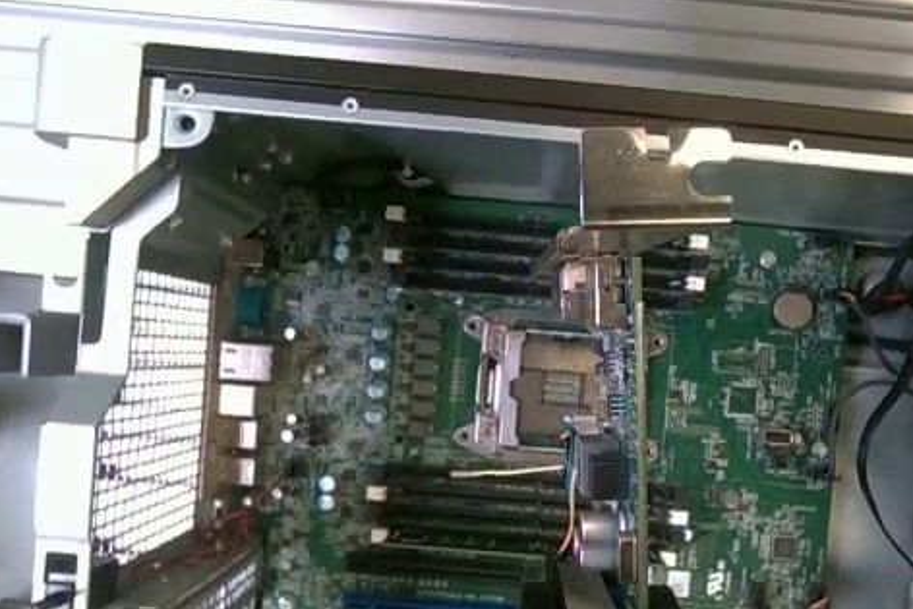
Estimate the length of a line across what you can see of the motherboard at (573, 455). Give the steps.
Physical size ~ 29.7 cm
Edges: (228, 441), (829, 466)
Size in the image = sqrt((829 - 228)**2 + (466 - 441)**2) = 602 px
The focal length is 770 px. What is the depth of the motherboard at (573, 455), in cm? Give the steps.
Distance = focal length * physical size / size in the image = 770 * 29.7 / 602 = 38.0 cm
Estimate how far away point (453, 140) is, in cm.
25.0
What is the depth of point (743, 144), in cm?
23.7
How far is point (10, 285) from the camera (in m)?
0.392
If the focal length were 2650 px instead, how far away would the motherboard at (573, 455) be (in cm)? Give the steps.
Distance = focal length * physical size / size in the image = 2650 * 29.7 / 602 = 130.7 cm
